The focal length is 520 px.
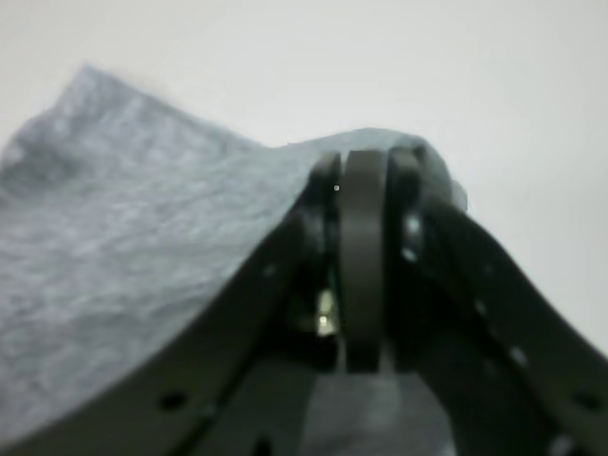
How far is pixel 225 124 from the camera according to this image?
0.753 ft

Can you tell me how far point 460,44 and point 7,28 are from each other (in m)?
0.194

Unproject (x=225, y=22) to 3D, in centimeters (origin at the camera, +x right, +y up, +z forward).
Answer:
(-3.3, 9.0, 23.8)

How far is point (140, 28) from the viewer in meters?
0.240

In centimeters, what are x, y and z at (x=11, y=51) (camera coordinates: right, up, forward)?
(-11.8, 7.3, 24.2)

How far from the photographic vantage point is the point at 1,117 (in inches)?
9.18

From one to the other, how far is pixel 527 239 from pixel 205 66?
159 millimetres

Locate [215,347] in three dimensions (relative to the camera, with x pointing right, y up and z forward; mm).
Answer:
(-11, -15, 71)

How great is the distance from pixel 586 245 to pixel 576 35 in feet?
0.341

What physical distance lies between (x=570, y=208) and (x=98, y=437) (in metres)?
0.213

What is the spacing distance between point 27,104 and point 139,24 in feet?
0.183

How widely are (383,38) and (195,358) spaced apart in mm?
200

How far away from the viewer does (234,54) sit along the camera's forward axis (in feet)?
0.772

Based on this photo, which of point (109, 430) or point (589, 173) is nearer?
point (109, 430)

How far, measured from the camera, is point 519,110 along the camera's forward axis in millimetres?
225

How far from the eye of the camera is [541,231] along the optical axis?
215 mm

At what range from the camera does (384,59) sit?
232 millimetres

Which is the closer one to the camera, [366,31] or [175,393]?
[175,393]

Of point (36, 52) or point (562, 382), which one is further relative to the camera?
point (36, 52)

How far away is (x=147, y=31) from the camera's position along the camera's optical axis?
24.0 cm

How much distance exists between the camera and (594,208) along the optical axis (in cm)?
21.5
